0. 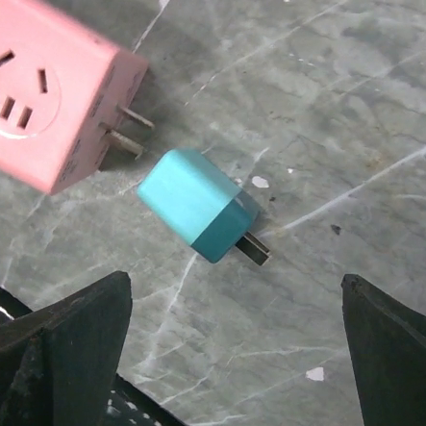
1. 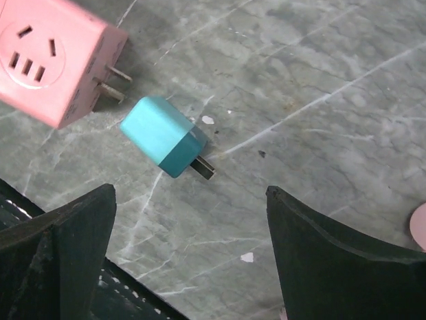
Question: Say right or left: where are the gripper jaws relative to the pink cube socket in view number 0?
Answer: Right

